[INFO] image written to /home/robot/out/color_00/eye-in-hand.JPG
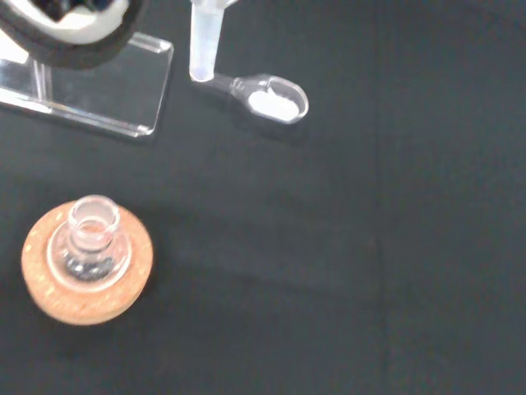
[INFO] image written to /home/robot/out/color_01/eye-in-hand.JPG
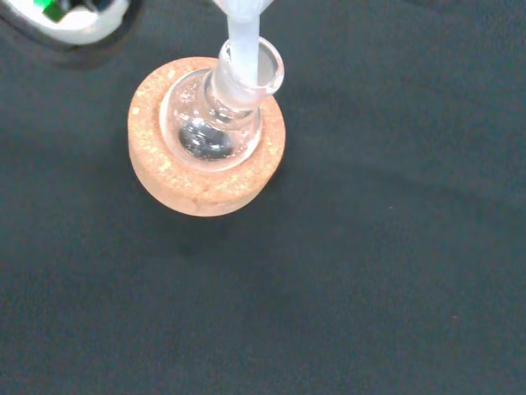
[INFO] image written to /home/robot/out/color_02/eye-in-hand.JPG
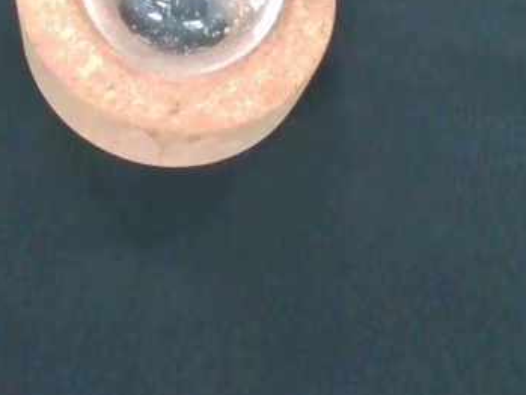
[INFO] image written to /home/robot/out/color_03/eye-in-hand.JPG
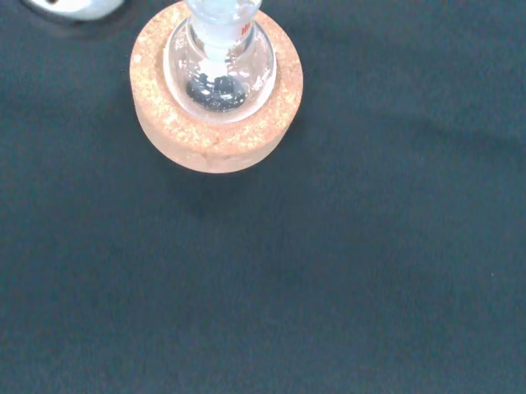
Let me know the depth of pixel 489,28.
In camera coordinates, pixel 489,28 has a depth of 11.8 in.
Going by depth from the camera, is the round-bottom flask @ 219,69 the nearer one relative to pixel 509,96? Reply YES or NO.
YES
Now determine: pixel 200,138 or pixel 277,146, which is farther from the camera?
Comparing pixel 200,138 with pixel 277,146, the object at greater depth is pixel 277,146.
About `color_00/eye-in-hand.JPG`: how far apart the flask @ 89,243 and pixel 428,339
The distance separating the flask @ 89,243 and pixel 428,339 is roughly 11.2 in.
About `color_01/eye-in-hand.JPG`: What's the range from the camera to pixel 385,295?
The camera is separated from pixel 385,295 by 10.9 in.
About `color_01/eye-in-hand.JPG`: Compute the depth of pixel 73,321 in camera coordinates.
Pixel 73,321 appears at a camera distance of 9.2 in.
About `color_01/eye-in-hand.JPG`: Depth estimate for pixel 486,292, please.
The distance between the camera and pixel 486,292 comes out to 11.6 in.
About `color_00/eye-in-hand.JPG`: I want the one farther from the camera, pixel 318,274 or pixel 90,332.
As for pixel 318,274 and pixel 90,332, the farther away is pixel 318,274.
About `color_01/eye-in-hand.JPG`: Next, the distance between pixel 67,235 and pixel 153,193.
A straight line from pixel 67,235 to pixel 153,193 would be 1.8 in long.
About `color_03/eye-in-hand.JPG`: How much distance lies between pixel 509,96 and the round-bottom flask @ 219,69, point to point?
Pixel 509,96 and the round-bottom flask @ 219,69 sit about 7.0 in from each other.
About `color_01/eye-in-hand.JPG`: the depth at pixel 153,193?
The range from the camera to pixel 153,193 is 10.1 in.
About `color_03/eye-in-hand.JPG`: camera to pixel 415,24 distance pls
Measured from the camera, pixel 415,24 is 11.4 in away.
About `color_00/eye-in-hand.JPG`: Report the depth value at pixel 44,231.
In camera coordinates, pixel 44,231 has a depth of 12.6 in.
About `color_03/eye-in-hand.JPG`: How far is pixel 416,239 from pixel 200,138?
The real-world distance between pixel 416,239 and pixel 200,138 is approximately 4.8 in.
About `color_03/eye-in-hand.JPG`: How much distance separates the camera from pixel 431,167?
The distance from the camera to pixel 431,167 is 10.6 in.
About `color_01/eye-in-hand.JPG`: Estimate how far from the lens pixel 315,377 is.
Along the camera's viewing axis, pixel 315,377 is 10.0 in out.
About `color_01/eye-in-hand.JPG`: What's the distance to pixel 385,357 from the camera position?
Judging by eye, pixel 385,357 is 10.5 in from the camera.
